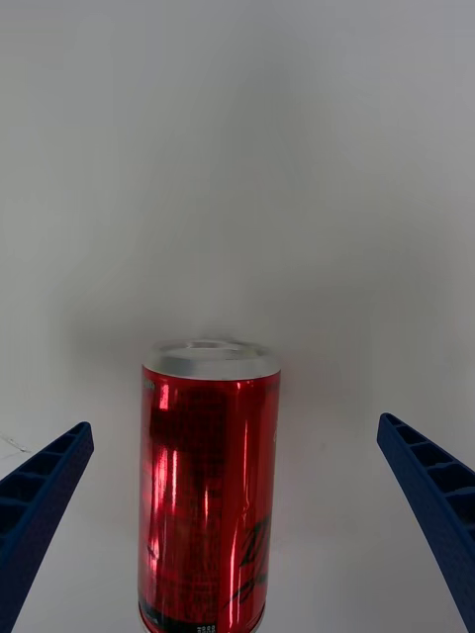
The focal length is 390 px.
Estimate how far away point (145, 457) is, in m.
0.136
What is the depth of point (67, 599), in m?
0.196
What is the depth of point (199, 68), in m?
0.164
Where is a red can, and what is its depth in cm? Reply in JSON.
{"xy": [210, 494], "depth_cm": 12.8}
